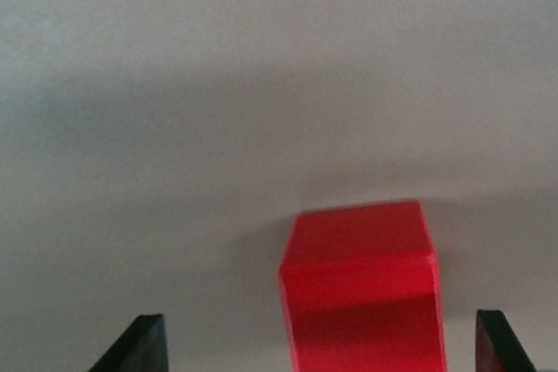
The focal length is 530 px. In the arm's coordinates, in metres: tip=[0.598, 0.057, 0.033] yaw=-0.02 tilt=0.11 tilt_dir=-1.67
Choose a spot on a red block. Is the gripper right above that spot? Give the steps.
Red block: pixel (364, 298)
Spot straight below the gripper: (323, 323)
Gap right in the image ≈ 0.013 m
Gap up in the image ≈ 0.009 m
Image right, in the arm's axes = (cos(yaw), sin(yaw)) = (cos(-0.02), sin(-0.02)) = (1.000, -0.020)
Image up, in the arm's axes = (-sin(yaw), cos(yaw)) = (0.020, 1.000)
Move = gap right * image right + gap up * image up = 0.013 * (1.000, -0.020) + 0.009 * (0.020, 1.000) = (0.013, 0.009) m
Target = tip + move = (0.598, 0.057) + (0.013, 0.009) = (0.611, 0.066) m
Length of the move = sqrt(0.013^2 + 0.009^2) = 0.016 m
Lined up (within 0.02 m)? 0.016 < 0.02, so yes
